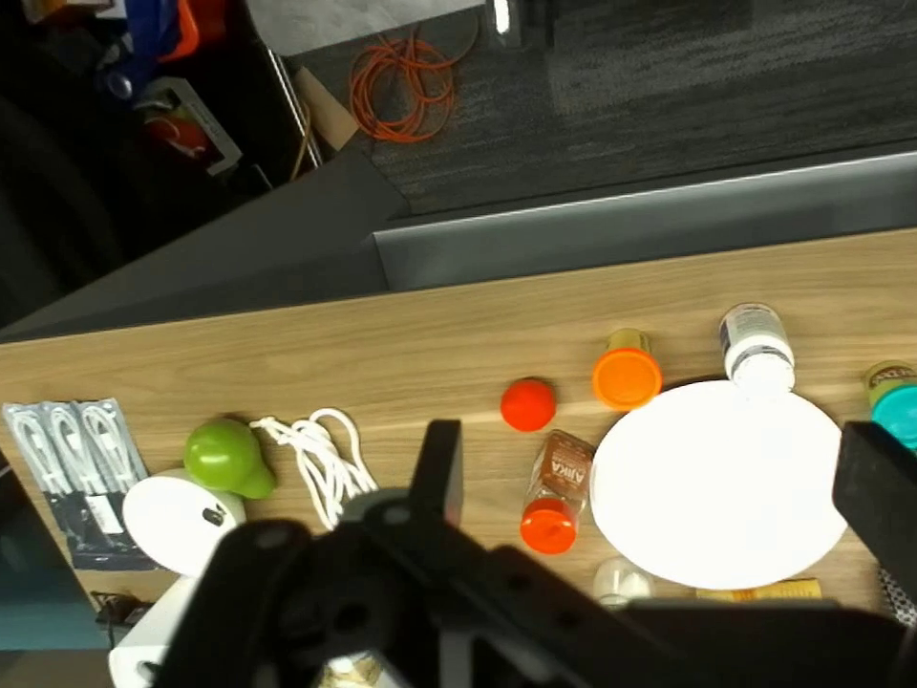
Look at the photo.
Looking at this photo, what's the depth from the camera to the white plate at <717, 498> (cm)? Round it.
62 cm

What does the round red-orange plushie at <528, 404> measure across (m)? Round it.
0.05 m

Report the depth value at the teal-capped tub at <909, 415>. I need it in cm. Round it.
50 cm

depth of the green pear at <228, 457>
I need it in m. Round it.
0.64 m

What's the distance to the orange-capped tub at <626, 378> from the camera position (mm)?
527 mm

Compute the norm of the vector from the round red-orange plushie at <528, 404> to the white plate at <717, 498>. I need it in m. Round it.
0.20 m

